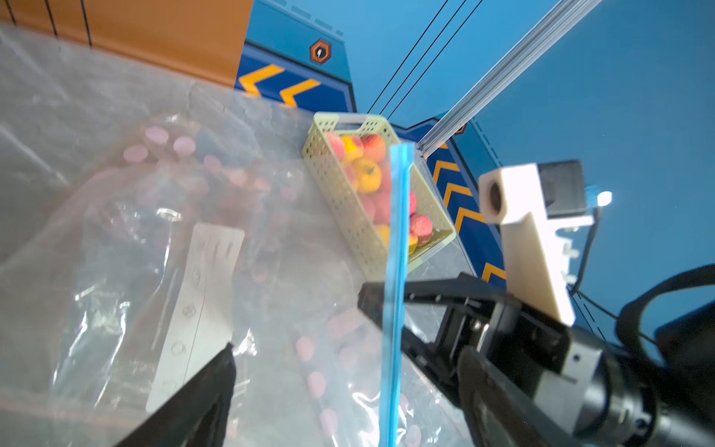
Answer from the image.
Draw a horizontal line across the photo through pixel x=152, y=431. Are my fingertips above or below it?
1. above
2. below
1. above
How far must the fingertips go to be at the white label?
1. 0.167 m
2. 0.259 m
2. 0.259 m
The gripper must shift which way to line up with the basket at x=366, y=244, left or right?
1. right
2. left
1. right
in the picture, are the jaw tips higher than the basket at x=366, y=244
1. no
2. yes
1. no
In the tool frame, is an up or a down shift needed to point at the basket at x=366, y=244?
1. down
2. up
1. down
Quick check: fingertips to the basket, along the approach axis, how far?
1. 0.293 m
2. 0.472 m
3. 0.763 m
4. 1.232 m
1. 0.293 m
